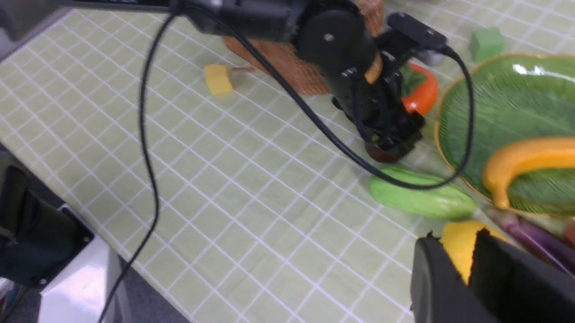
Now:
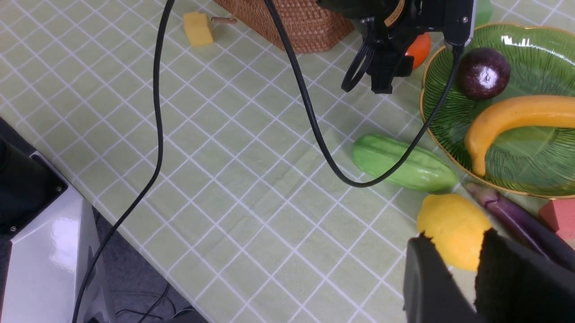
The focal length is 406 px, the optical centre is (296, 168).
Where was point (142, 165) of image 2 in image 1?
[165, 211]
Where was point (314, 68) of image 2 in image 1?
[329, 107]
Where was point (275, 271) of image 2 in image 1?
[297, 308]
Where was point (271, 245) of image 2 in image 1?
[293, 283]
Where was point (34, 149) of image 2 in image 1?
[63, 201]
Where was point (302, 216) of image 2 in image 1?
[323, 252]
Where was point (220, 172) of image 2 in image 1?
[240, 213]
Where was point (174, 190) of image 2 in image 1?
[197, 233]
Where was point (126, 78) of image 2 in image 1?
[150, 129]
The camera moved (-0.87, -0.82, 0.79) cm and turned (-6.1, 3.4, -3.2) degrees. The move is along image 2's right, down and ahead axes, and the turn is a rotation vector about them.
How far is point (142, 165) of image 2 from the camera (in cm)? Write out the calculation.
Match in image 1: (165, 211)
Lens distortion: small
Corrected for the turn = (165, 211) rotated by (6.1, -3.4, 3.2) degrees = (137, 160)
Shift in x = 137 - 142 = -5 px, too small to triangulate
Depth by eye ≈ 54.4 cm
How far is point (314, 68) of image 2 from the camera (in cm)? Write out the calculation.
Match in image 1: (329, 107)
Lens distortion: small
Corrected for the turn = (329, 107) rotated by (6.1, -3.4, 3.2) degrees = (310, 64)
Shift in x = 310 - 314 = -4 px, too small to triangulate
Depth by eye ≈ 58.8 cm
